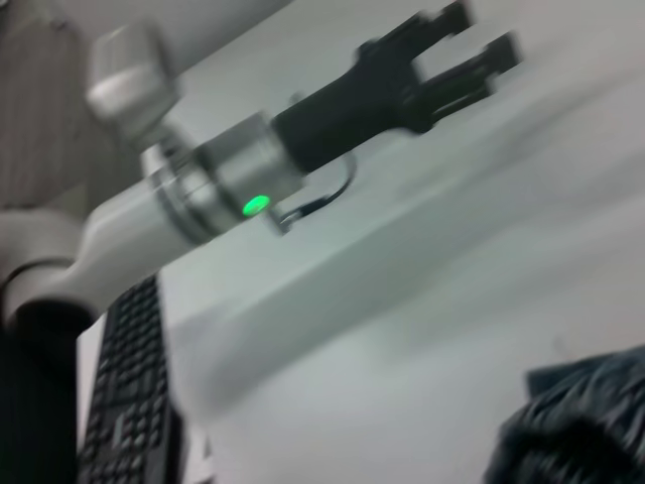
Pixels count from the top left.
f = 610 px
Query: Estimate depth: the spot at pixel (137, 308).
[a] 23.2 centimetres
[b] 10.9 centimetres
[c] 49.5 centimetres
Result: [c] 49.5 centimetres
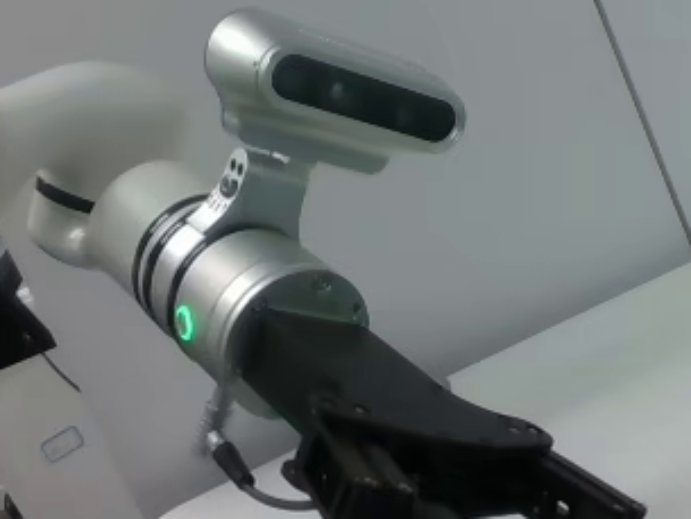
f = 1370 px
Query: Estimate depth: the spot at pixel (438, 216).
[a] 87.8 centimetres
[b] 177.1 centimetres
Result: [a] 87.8 centimetres
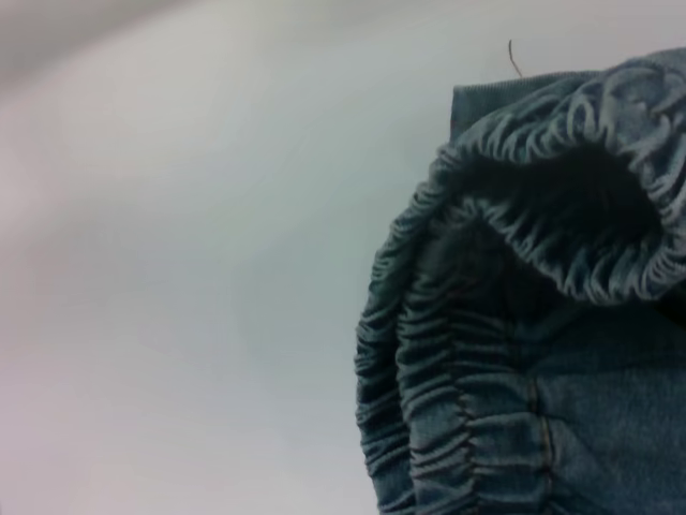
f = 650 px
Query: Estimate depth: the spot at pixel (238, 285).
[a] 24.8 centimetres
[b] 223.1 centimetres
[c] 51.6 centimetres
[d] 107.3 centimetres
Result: [a] 24.8 centimetres
